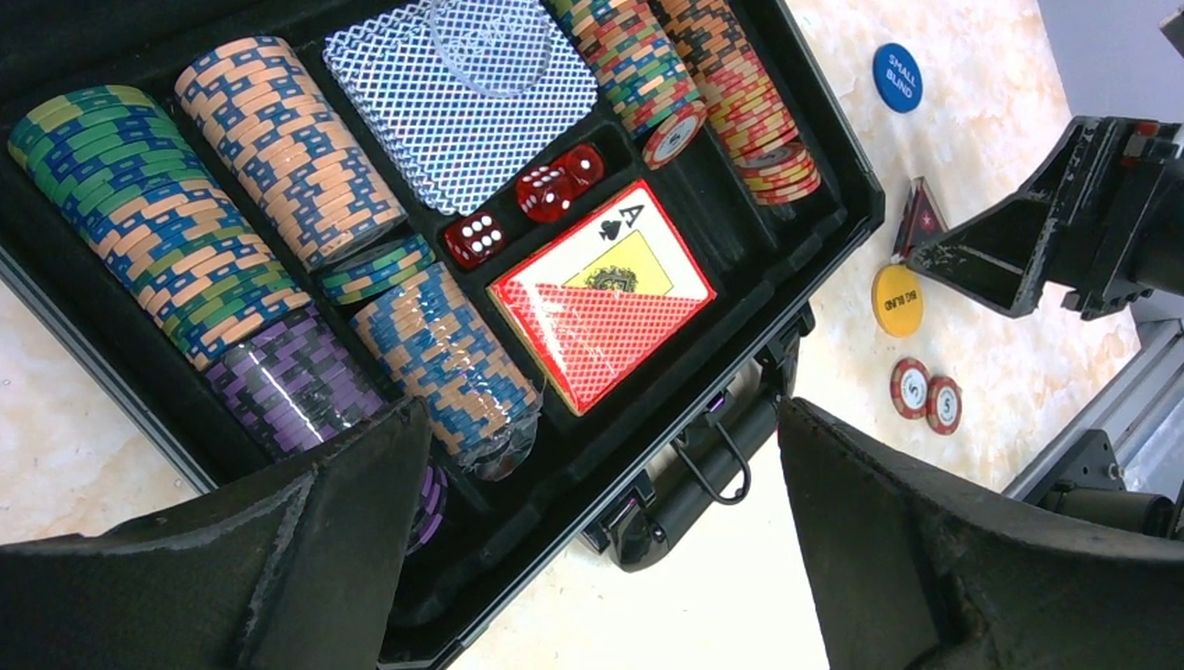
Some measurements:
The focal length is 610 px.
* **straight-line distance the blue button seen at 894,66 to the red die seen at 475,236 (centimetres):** 34.2
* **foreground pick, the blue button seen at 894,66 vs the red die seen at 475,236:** red die
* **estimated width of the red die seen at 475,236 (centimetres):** 2.2
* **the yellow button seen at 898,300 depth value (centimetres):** 39.3
